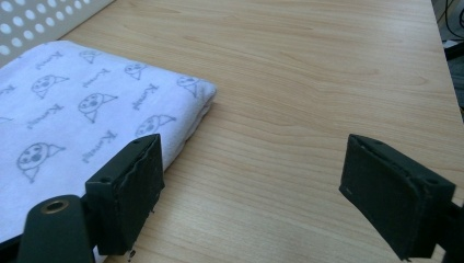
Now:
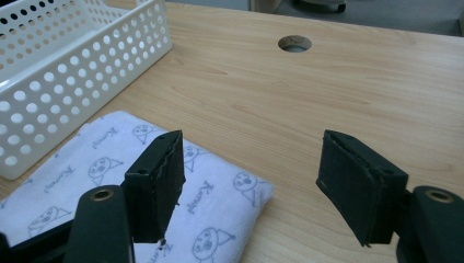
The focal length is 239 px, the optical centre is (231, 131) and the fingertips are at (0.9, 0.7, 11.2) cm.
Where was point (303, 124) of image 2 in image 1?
[251, 47]
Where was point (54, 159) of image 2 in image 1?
out of view
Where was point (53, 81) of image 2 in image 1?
out of view
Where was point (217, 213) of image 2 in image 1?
[160, 104]
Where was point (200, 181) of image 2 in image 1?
[146, 84]
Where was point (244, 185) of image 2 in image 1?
[187, 82]
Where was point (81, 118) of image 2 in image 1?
[24, 48]
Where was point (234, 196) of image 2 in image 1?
[177, 90]
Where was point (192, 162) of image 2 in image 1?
[138, 73]
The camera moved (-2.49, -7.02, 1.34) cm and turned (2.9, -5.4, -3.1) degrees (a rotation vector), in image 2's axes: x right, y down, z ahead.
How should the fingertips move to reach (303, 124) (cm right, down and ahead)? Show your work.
Match in image 1: (251, 47)
Lens distortion: small
Without the rotation = (251, 47) rotated by (-2.9, 5.4, 3.1) degrees = (278, 61)
Shift in y = 61 - 124 = -63 px
Pixels from centre = 61 - 131 = -70 px
Depth = (focal length · move down - pixels from centre · move ahead) / shift = (239 · (-7.02) - (-70) · 1.34) / (-63) = (-1677.78 - (-93.8)) / (-63) = -1583.98 / (-63) = 25.1 cm
Right of the camera = (x - centre x) · depth / focal length = (303 - 231) · 25.1 / 239 = 7.6 cm
Down from the camera = (y - centre y) · depth / focal length = (124 - 131) · 25.1 / 239 = -0.7 cm
Offset = (right, down, depth) - fingertips = (7.6, -0.7, 25.1) - (0.9, 0.7, 11.2) = (6.7, -1.4, 13.9) cm
Is that point where the fingertips would close? no
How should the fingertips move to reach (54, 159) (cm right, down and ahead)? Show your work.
Match in image 1: out of view, so can't triangulate
Depth by eye ≈ 21.3 cm
Right of the camera ≈ -16.0 cm
Down from the camera ≈ 2.5 cm
Offset = (right, down, depth) - fingertips = (-16.0, 2.5, 21.3) - (0.9, 0.7, 11.2) = (-16.9, 1.8, 10.1) cm
Is that point where the fingertips would close? no
